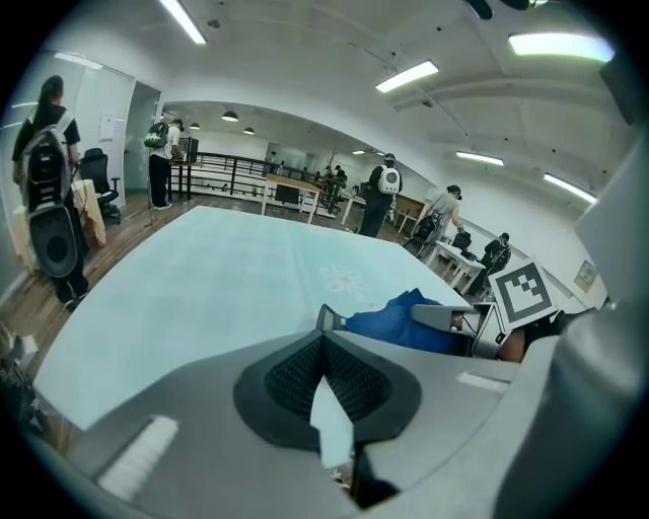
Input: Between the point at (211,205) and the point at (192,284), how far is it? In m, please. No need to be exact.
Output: Around 3.12 metres.
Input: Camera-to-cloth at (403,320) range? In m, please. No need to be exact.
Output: 0.22 metres.
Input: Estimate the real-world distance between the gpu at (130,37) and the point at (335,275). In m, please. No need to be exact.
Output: This photo doesn't show any gpu.
